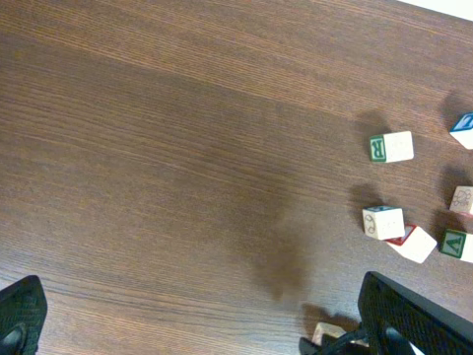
**Question:** If this photo were rotated 180 degrees, would the bottom block @ (467, 247) end up right of centre?
(a) no
(b) yes
**Answer:** (a) no

**Question:** To come at the bottom block @ (467, 247) from its side facing away from the gripper, should you approach it from its left or right, in the camera's view?
(a) right
(b) left
**Answer:** (a) right

